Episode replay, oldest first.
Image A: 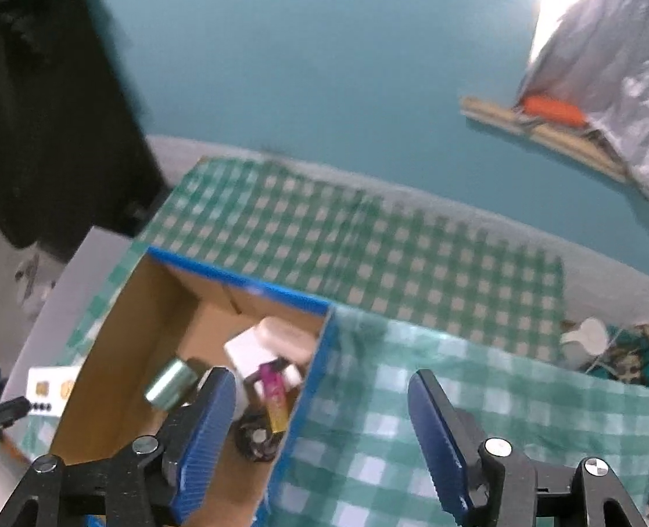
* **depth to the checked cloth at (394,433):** 36.6 cm
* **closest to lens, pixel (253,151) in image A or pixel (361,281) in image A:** pixel (361,281) in image A
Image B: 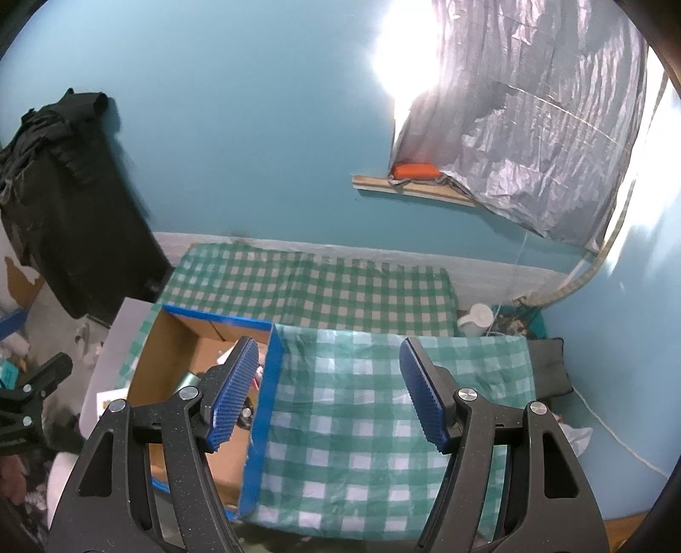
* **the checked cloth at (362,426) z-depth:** 38.8 cm
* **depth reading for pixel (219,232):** 107.4 cm
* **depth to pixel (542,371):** 79.9 cm
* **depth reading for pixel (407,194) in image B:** 79.6 cm
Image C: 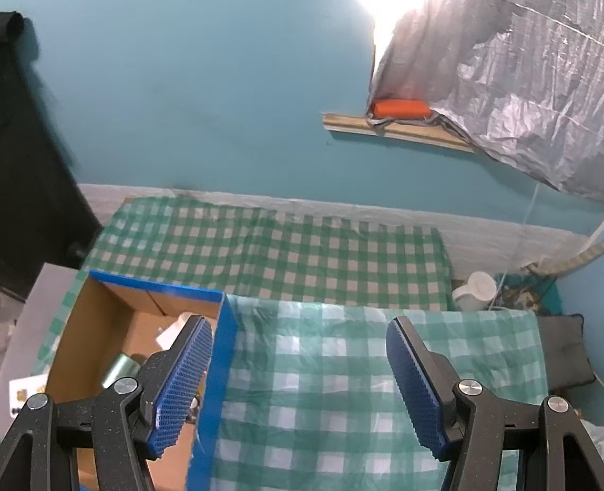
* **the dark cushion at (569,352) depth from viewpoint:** 82.6 cm
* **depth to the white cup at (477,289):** 102.4 cm
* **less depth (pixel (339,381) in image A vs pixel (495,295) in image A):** pixel (339,381) in image A
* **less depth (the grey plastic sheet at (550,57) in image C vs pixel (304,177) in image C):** the grey plastic sheet at (550,57) in image C
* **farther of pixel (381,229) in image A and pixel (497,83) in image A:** pixel (381,229) in image A
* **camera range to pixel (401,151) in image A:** 83.7 cm
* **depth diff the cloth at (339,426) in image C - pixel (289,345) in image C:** -7.5 cm
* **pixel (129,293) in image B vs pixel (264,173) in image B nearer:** pixel (264,173) in image B
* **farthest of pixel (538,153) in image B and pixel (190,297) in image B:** pixel (190,297) in image B
